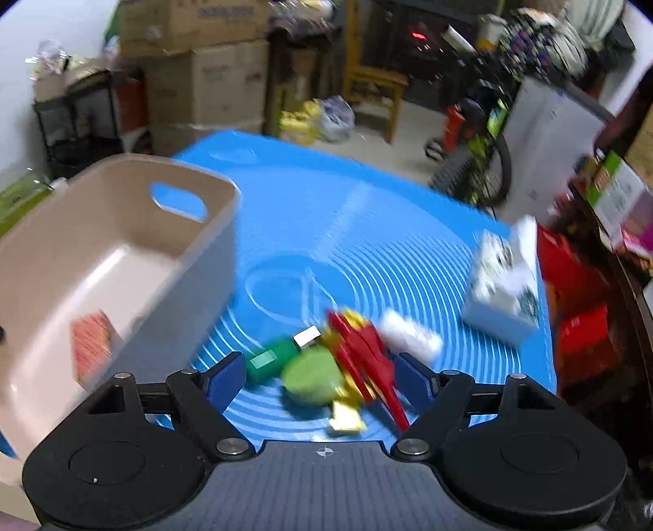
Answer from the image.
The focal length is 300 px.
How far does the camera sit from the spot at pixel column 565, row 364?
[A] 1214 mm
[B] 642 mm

B

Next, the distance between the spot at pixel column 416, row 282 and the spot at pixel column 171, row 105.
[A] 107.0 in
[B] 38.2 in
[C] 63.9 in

B

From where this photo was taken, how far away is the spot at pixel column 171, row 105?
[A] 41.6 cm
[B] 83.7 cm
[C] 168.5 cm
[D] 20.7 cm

B

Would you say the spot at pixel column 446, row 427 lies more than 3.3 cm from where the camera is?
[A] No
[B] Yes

B

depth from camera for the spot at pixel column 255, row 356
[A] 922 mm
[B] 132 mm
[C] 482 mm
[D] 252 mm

D

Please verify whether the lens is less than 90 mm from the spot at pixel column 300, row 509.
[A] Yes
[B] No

A

